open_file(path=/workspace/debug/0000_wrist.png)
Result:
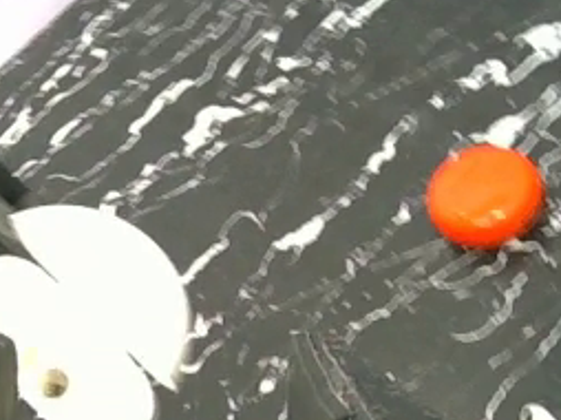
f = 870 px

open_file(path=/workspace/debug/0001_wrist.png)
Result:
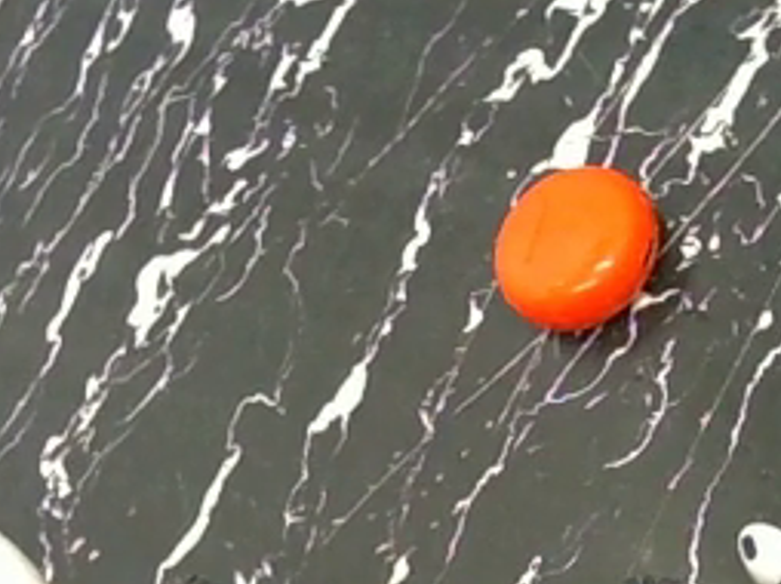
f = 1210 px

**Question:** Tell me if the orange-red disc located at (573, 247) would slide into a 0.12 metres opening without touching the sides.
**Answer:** Yep

